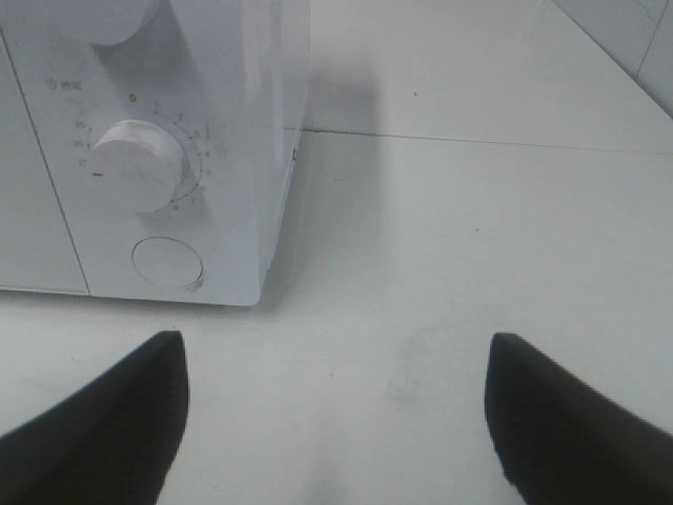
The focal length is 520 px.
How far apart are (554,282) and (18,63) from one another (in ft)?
1.054

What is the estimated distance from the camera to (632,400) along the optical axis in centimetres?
27.8

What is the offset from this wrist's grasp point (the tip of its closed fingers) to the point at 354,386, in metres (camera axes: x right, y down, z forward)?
(0.009, 0.049, 0.153)

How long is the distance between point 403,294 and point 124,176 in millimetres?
183

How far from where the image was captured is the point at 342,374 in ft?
0.916

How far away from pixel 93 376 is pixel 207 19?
0.185 metres

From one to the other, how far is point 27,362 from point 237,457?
0.408 feet

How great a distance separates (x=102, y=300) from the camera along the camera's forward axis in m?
0.311

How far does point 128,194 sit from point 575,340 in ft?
0.841

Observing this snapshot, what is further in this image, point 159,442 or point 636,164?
point 636,164

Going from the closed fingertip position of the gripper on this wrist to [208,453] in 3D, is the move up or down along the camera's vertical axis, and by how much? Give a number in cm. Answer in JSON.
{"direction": "down", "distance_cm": 6.9}

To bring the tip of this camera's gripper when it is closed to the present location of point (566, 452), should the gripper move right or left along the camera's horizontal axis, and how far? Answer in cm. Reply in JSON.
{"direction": "right", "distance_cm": 3.7}

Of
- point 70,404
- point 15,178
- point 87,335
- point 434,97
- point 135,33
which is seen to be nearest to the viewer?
point 70,404

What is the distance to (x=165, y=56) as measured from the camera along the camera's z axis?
205mm

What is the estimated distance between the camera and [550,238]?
390mm

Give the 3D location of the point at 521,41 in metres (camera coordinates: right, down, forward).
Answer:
(0.266, -0.276, 0.766)

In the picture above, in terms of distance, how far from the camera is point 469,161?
0.474m

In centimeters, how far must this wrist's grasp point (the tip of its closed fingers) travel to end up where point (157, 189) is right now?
13.7

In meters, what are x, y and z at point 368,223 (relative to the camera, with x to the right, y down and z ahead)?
(0.024, -0.007, 0.390)

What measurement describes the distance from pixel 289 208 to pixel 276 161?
0.307 ft

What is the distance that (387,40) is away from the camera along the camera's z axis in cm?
73.8

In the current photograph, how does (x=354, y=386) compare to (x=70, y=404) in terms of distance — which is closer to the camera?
(x=70, y=404)

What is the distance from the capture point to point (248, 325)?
0.992 feet

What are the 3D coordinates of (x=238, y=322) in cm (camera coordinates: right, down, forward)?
(-5.7, 5.2, 30.4)

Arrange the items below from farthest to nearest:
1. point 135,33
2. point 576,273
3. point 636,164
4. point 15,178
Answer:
1. point 636,164
2. point 576,273
3. point 15,178
4. point 135,33

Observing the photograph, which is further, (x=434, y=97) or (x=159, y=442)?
(x=434, y=97)

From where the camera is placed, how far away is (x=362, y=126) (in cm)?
51.8
